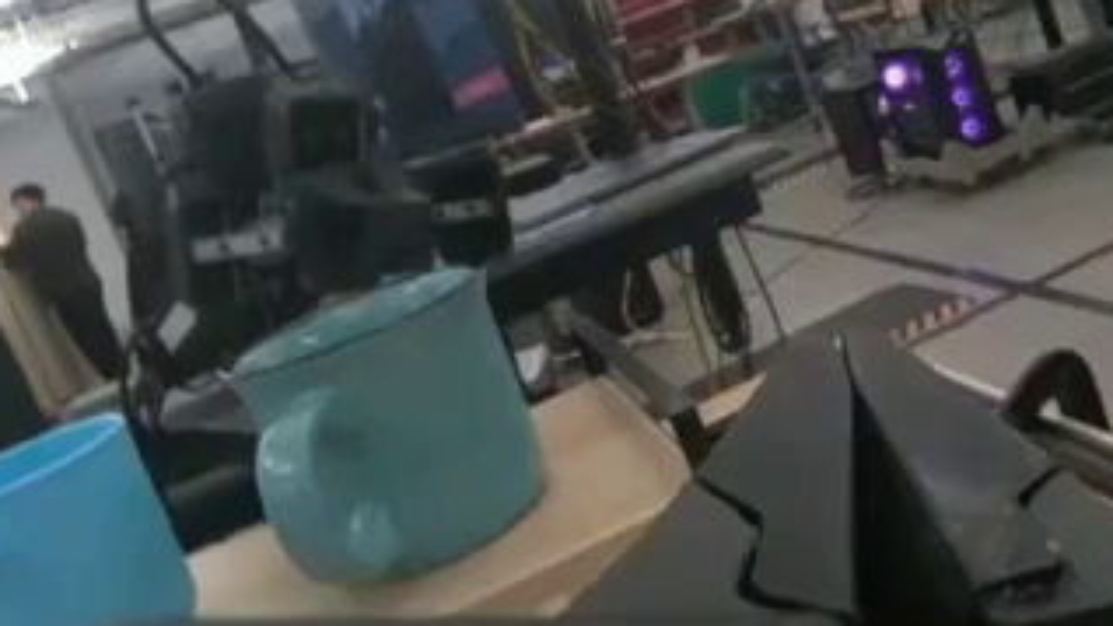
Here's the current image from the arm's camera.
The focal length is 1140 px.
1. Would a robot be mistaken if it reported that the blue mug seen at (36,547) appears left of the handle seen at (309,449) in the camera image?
no
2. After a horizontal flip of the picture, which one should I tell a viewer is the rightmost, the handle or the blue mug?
the blue mug
